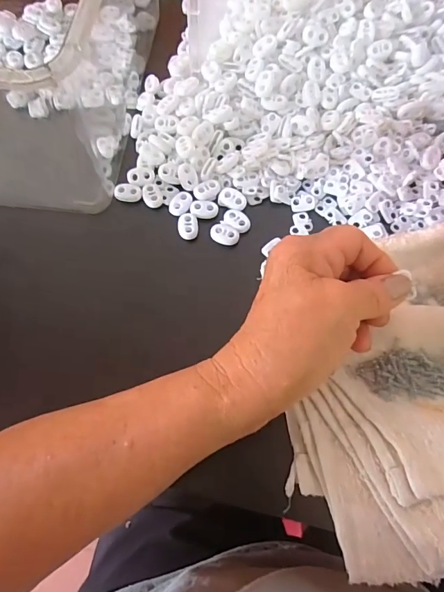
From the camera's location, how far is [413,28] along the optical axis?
0.370 m

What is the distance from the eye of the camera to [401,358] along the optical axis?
263mm

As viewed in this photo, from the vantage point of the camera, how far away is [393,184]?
0.331 meters

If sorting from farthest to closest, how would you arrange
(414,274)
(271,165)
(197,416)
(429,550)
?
(271,165), (414,274), (429,550), (197,416)

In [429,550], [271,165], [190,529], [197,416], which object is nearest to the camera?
[197,416]

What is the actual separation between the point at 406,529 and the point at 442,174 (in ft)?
0.857

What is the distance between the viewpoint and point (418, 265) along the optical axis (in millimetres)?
290

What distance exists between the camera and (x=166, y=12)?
1.375 ft

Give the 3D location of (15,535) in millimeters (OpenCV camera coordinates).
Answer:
(-98, 114, 197)

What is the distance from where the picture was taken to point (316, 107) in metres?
0.351

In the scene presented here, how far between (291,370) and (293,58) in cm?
29.0

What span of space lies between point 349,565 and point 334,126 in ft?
1.040

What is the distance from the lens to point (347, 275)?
260mm

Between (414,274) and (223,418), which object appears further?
(414,274)

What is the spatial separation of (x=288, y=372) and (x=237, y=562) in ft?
0.758

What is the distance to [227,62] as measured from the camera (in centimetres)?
35.7

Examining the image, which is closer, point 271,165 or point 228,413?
point 228,413

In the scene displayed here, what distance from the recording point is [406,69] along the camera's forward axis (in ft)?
1.182

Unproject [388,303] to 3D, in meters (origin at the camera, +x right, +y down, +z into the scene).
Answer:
(0.095, 0.005, 0.234)

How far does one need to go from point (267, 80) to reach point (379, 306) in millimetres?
225

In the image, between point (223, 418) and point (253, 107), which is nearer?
point (223, 418)

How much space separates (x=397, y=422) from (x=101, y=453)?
0.555 ft

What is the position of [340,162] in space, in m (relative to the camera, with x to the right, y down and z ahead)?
(0.098, -0.111, 0.343)
